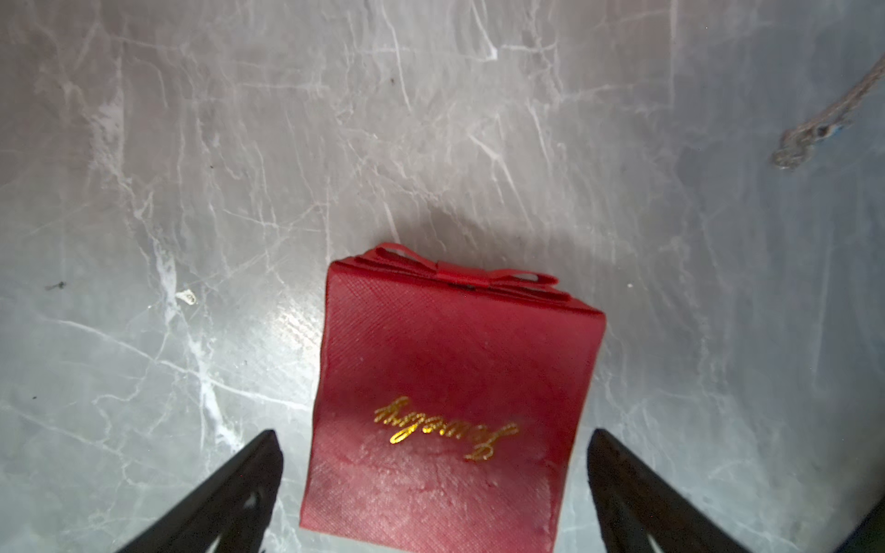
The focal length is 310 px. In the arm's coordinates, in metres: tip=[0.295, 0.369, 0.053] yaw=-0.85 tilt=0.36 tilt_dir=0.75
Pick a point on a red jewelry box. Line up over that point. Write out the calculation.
Red jewelry box: at (449, 382)
Spot straight below the gripper: (434, 442)
Gap right in the image ≈ 0.004 m
Gap up in the image ≈ 0.019 m
Image right, in the arm's axes = (cos(yaw), sin(yaw)) = (cos(-0.85), sin(-0.85)) = (0.660, -0.751)
Image up, in the arm's axes = (-sin(yaw), cos(yaw)) = (0.751, 0.660)
Move = gap right × image right + gap up × image up = 0.004 × (0.660, -0.751) + 0.019 × (0.751, 0.660) = (0.017, 0.010) m
Target = tip + move = (0.295, 0.369) + (0.017, 0.010) = (0.312, 0.379) m
Length of the move = √(0.017² + 0.010²) = 0.01972 m
Lined up before the move (within 0.02 m)? 0.01972 < 0.02, so yes
